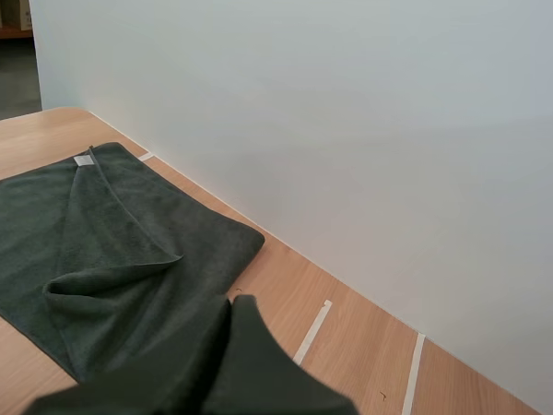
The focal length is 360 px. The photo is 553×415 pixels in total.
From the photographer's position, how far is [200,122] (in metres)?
0.628

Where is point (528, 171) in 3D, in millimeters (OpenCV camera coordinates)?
(301, -42, 424)

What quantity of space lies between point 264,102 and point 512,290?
45.2 centimetres

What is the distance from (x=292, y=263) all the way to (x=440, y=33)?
405 millimetres

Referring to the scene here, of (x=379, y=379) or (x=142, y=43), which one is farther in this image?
(x=142, y=43)

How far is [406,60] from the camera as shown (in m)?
0.432

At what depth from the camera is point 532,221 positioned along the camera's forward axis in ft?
1.462

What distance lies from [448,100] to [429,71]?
0.041m

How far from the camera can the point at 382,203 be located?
53.4 cm

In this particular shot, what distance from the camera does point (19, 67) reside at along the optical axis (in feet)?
6.866

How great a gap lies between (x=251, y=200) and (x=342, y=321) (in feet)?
0.860

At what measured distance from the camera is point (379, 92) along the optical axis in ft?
1.522

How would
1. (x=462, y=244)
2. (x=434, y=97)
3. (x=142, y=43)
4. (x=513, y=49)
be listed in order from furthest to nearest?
(x=142, y=43)
(x=462, y=244)
(x=434, y=97)
(x=513, y=49)

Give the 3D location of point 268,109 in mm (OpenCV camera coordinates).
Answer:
(-12, -151, 553)

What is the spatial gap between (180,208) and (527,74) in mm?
525

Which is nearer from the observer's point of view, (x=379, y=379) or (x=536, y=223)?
(x=536, y=223)

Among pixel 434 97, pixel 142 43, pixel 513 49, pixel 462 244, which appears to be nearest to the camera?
pixel 513 49

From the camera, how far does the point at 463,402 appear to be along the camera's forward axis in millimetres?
530

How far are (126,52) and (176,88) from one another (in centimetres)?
11.9

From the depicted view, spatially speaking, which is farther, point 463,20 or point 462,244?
point 462,244

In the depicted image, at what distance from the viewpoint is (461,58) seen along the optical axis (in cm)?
40.5

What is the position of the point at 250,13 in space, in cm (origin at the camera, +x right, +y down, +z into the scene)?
(-3.6, -26.9, 49.6)

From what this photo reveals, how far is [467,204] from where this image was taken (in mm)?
474
